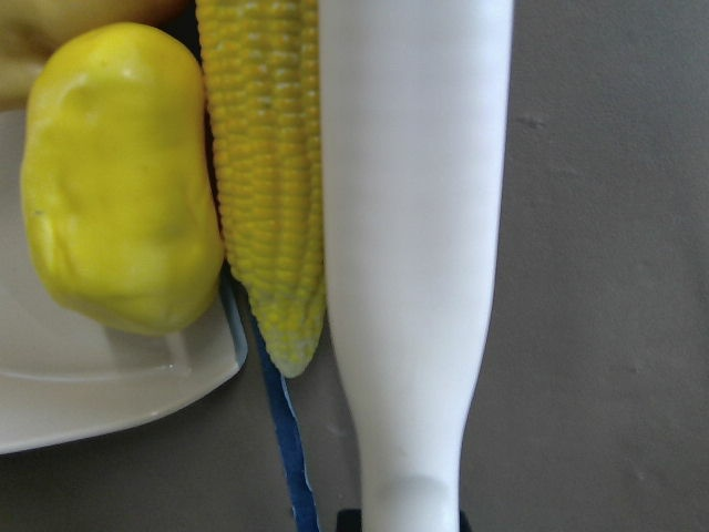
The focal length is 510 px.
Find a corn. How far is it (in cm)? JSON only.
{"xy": [259, 44], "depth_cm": 12.8}
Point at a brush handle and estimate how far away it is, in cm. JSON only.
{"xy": [414, 74], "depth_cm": 8.9}
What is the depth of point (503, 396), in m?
0.187
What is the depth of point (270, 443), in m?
0.206
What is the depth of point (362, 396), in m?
0.104
